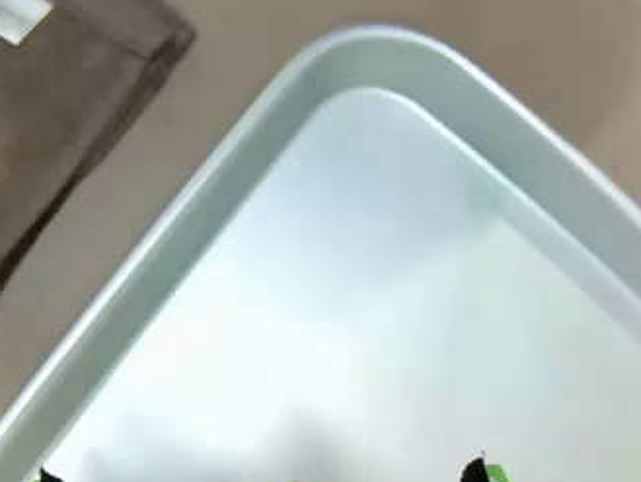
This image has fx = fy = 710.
Query: Tell me the distance from the viewpoint to the spotted metal tray located at (491, 321). Answer in a sentence.
Result: The spotted metal tray located at (491, 321) sits 27.1 cm from the camera.
Query: Would you say the surface at (71, 209) lies more than 34 cm from where the camera is?
Result: no
Query: Tell me by how much the surface at (497, 143) is farther from the camera than the surface at (226, 471). Answer in a sentence.
Result: In this image, the surface at (497, 143) is behind the surface at (226, 471) by roughly 4.7 cm.
Query: For my depth test, please say which of the surface at (495, 159) and the surface at (78, 449) is the farther object. Answer in a sentence.
Result: Of the surface at (495, 159) and the surface at (78, 449), the one sitting further away is the surface at (495, 159).
Query: what depth is the surface at (90, 98) at
Answer in a sentence.
Result: The surface at (90, 98) is at a depth of 24.1 cm.
